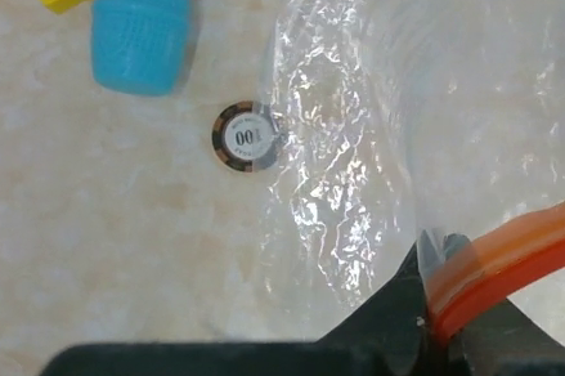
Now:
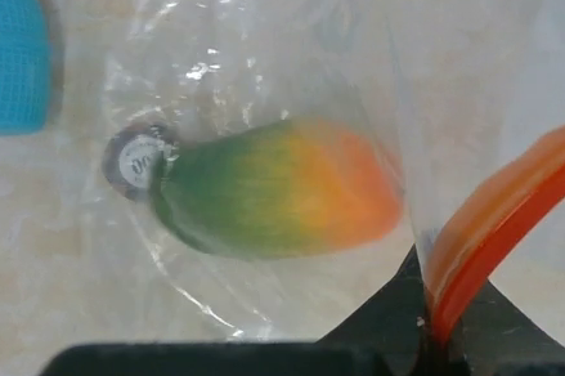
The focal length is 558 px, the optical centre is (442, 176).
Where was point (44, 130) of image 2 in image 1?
[170, 96]
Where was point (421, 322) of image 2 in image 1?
on the gripper
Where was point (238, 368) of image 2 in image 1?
on the gripper
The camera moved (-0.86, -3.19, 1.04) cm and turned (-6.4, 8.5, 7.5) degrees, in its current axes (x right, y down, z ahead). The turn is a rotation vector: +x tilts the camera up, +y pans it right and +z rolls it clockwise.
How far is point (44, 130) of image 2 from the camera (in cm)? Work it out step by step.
In image 1: (170, 96)
Lens distortion: too large to triangulate
Depth by eye ≈ 26.7 cm
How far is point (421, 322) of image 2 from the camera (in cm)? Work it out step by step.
In image 1: it moves with the camera, so can't triangulate
Depth by eye ≈ 8.9 cm
